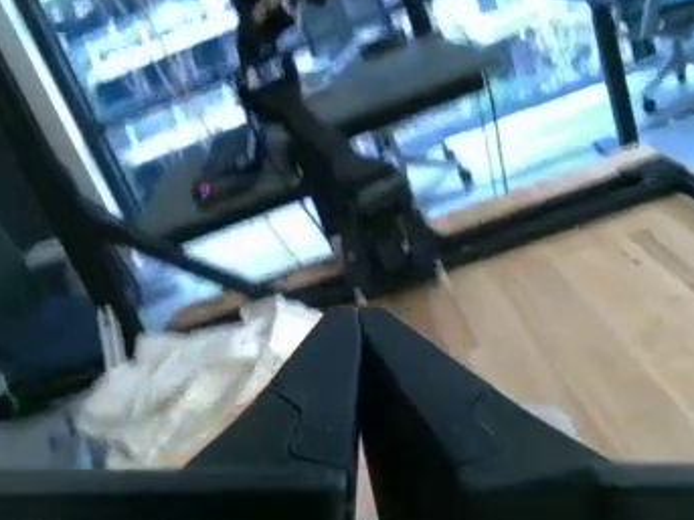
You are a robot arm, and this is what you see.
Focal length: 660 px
Judging from the image, how far is the surface at <630, 199> from the surface at <549, 132>, in centimetres?
About 279.6 centimetres
Does the gap between the lens and the surface at <330, 264> exceed 180 centimetres? (yes/no)
No
How far is the surface at <644, 383> from me, looking through this camera, in centimetres?
About 57.4 centimetres
Of the surface at <549, 23> and the surface at <630, 199>, which one is farther from the camera?
The surface at <549, 23>
In terms of depth, which comes first from the camera: the surface at <63, 423> or the surface at <660, 51>?
The surface at <63, 423>
What's the distance to the surface at <549, 132> from the camera position, in centimetres?
About 348.2 centimetres
